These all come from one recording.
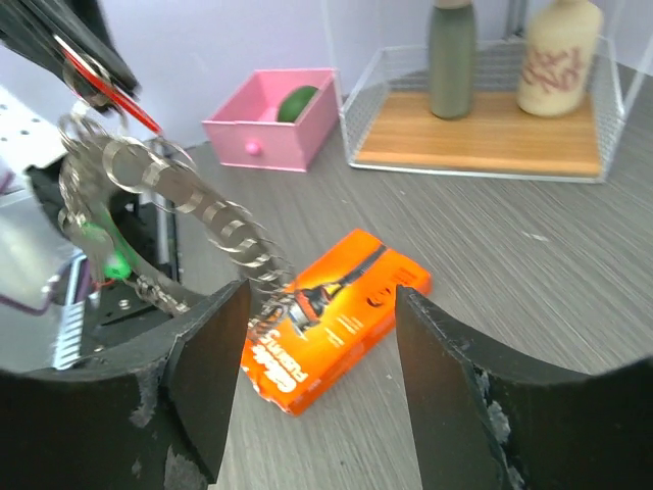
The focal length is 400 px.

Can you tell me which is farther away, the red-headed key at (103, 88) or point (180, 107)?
point (180, 107)
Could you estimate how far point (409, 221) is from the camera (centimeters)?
~45.5 cm
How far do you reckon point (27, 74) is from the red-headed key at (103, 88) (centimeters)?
~59.6 cm
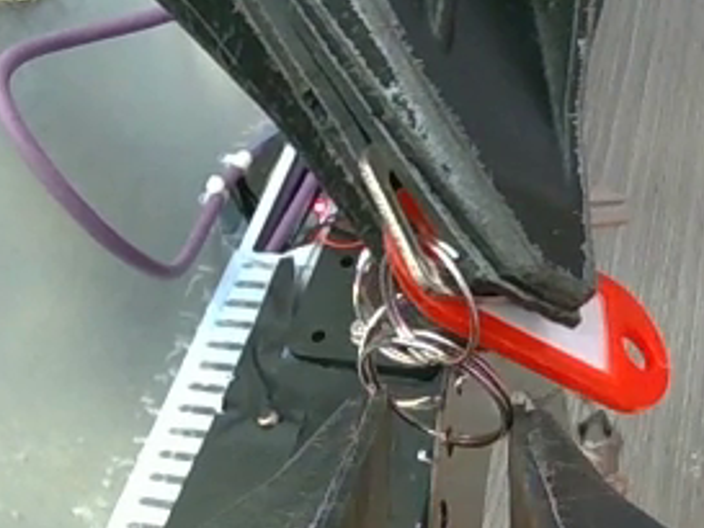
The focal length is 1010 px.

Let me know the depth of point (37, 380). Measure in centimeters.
~47.0 cm
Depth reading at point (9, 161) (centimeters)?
~57.6 cm
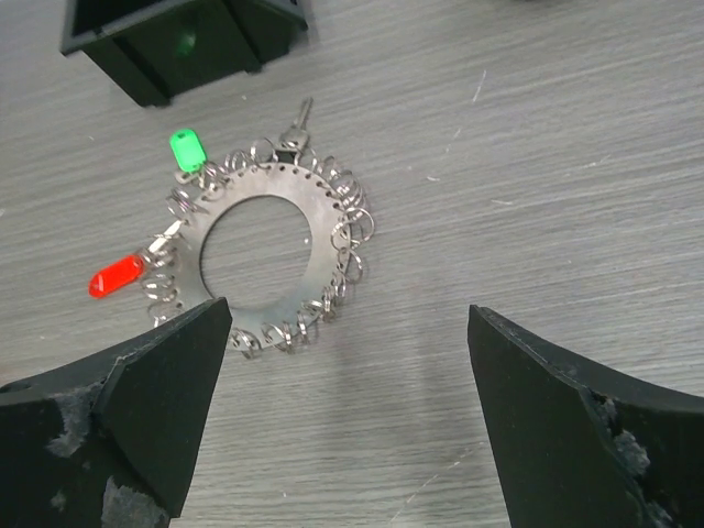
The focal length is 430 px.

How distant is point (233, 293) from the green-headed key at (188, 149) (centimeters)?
~13.4 cm
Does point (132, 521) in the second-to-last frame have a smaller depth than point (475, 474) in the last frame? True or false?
false
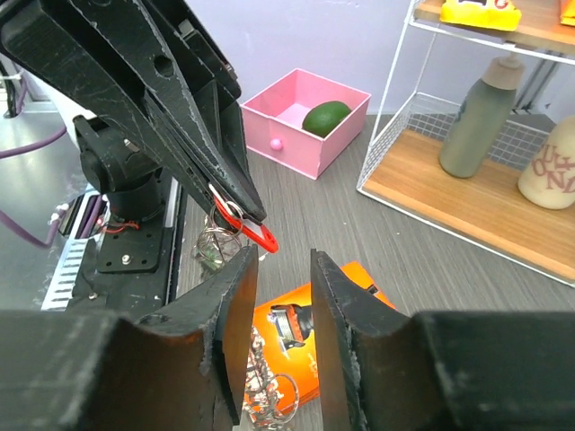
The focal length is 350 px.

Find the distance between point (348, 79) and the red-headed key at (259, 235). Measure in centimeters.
~59.6 cm
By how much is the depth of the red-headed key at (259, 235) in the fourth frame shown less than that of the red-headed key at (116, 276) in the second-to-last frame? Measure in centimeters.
14.9 cm
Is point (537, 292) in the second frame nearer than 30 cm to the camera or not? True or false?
true
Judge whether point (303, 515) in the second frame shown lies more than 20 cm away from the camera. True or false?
false
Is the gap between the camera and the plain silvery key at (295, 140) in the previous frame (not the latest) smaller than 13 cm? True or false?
false
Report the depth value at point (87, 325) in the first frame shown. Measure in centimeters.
~43.5 cm
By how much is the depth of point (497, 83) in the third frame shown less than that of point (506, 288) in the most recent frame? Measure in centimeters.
12.4 cm
